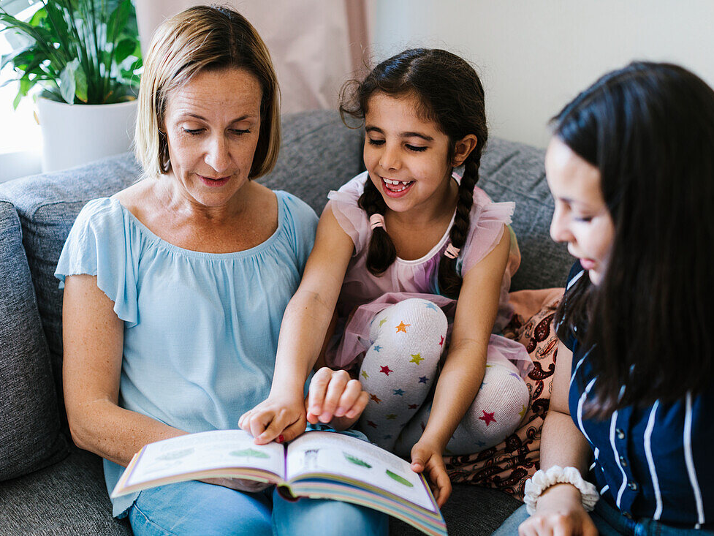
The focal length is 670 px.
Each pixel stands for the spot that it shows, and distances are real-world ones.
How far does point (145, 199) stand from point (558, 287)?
3.05ft

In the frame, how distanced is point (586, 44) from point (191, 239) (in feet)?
4.06

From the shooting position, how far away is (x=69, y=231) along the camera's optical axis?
4.33ft

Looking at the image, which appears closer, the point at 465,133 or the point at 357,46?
the point at 465,133

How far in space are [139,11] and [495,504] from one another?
138 centimetres

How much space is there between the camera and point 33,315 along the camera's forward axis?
1.23m

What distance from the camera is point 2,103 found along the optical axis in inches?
73.4

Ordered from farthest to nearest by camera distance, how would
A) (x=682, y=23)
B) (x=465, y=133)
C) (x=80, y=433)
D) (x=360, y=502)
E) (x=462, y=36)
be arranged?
(x=462, y=36), (x=682, y=23), (x=465, y=133), (x=80, y=433), (x=360, y=502)

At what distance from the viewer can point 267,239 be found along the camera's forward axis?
1317mm

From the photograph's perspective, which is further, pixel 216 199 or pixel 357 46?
pixel 357 46

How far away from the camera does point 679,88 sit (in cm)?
70

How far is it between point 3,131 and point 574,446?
1.70m

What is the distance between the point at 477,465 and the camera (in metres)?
1.31

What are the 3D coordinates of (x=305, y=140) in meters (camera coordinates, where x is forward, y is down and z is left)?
(1.74, -0.33, 0.13)

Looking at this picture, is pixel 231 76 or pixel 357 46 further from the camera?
pixel 357 46

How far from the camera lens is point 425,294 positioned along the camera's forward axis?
1.41 m

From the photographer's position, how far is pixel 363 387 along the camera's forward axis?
123 centimetres

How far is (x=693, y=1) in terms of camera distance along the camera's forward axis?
1.65 metres

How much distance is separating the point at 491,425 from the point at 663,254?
0.59 m

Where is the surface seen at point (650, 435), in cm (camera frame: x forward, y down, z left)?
(84, 21, -37)

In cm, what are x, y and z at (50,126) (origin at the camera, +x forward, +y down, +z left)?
(172, -36, 78)

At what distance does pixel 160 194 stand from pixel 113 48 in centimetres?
72

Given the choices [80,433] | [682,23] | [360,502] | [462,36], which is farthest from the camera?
[462,36]
